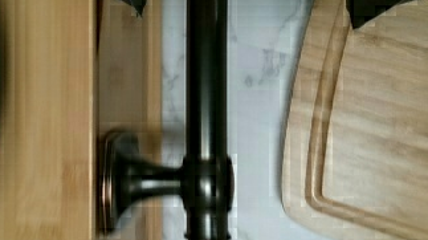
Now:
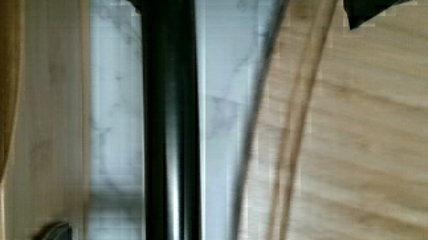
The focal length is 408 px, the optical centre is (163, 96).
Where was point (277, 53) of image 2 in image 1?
[316, 8]
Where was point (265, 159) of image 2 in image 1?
[305, 98]
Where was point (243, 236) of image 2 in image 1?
[286, 160]
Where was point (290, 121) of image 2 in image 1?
[327, 65]
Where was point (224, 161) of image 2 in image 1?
[272, 102]
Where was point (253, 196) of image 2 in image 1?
[295, 128]
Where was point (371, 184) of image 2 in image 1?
[400, 118]
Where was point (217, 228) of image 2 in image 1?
[266, 158]
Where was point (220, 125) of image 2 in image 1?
[268, 72]
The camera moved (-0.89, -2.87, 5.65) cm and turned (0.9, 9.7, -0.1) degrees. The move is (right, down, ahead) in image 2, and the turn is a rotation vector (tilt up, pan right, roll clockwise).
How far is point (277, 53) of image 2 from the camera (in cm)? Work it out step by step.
Same point in image 1: (316, 8)
Lens distortion: small
With the camera's turn undone = (316, 8) rotated by (-0.9, -9.7, 0.1) degrees = (241, 19)
Disparity in x = 241 - 277 = -36 px
Pixels from centre = 241 - 163 = 78 px
Depth = (focal length × move right - pixels from centre × move ahead) / disparity = (408 × (-0.89) - 78 × 5.65) / (-36) = (-363.12 - 440.7) / (-36) = -803.82 / (-36) = 22.3 cm
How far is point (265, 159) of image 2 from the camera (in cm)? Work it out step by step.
Same point in image 1: (305, 98)
Lens distortion: small
With the camera's turn undone = (305, 98) rotated by (-0.9, -9.7, 0.1) degrees = (231, 104)
Disparity in y = 104 - 159 = -55 px
Pixels from centre = 104 - 96 = 8 px
Depth = (focal length × move down - pixels from centre × move ahead) / disparity = (408 × (-2.87) - 8 × 5.65) / (-55) = (-1170.96 - 45.2) / (-55) = -1216.16 / (-55) = 22.1 cm
